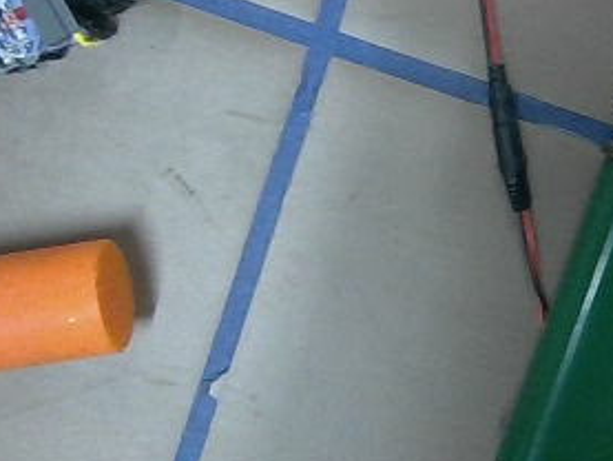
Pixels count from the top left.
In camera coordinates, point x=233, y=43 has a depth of 0.42 m.
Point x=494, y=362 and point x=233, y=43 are 0.17 m apart.
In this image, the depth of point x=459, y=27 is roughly 0.41 m.
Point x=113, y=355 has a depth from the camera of 0.45 m.
